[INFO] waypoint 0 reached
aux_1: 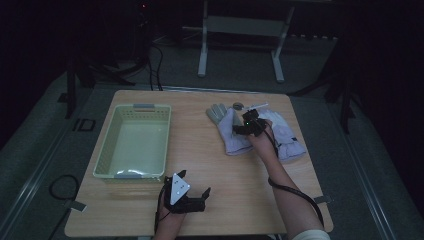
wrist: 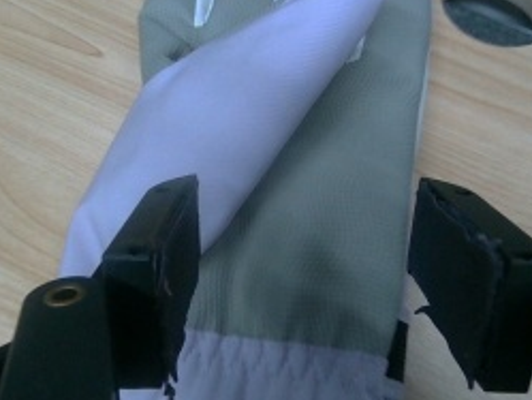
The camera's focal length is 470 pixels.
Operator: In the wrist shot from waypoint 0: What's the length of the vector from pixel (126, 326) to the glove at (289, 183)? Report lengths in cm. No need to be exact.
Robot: My estimate is 7 centimeters.
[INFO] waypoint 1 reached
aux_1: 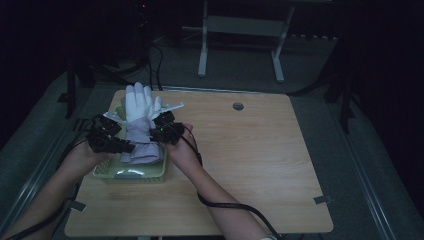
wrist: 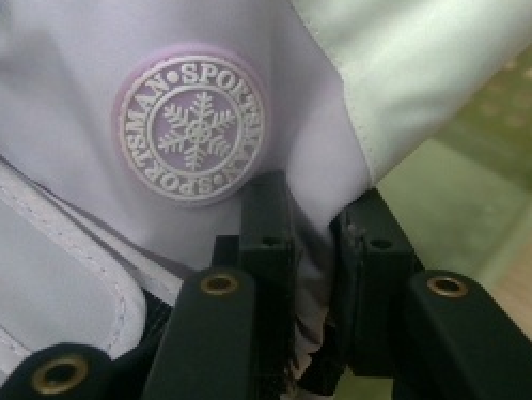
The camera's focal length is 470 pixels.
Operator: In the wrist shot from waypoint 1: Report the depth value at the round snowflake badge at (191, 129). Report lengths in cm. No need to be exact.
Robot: About 9 centimeters from the camera.
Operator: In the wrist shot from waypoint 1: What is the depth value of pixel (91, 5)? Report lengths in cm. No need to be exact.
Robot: Somewhere near 8 centimeters.
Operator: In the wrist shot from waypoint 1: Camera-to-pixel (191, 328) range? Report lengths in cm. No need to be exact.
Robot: Maybe 6 centimeters.
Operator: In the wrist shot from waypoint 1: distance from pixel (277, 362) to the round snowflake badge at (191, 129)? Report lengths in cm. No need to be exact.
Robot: My estimate is 4 centimeters.
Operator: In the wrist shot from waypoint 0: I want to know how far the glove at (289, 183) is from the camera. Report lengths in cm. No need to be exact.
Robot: About 13 centimeters.
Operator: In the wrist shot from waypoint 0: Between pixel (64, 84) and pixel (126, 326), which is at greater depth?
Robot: That's pixel (64, 84).
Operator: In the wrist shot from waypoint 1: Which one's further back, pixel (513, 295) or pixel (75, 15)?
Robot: Pixel (513, 295), I'd say.
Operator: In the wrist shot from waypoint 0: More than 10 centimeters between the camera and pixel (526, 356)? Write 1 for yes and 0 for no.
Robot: 0
